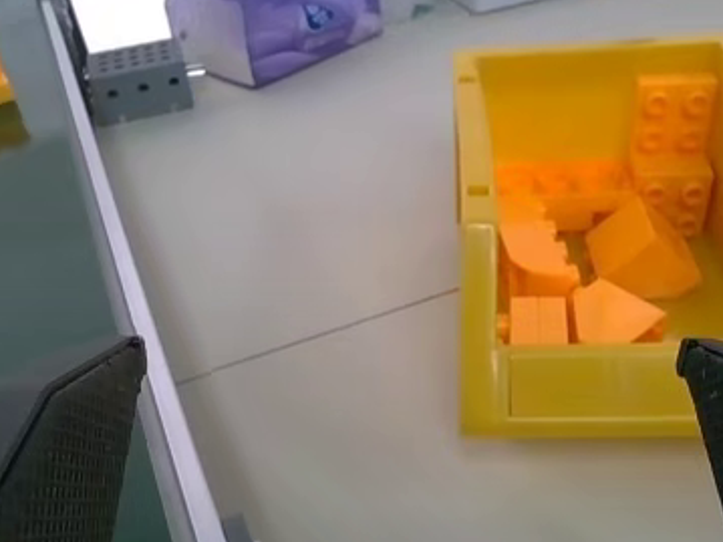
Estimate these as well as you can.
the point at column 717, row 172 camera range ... 32 cm
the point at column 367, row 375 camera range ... 29 cm
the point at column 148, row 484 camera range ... 17 cm
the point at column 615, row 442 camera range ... 25 cm
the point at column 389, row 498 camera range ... 25 cm
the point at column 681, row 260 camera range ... 30 cm
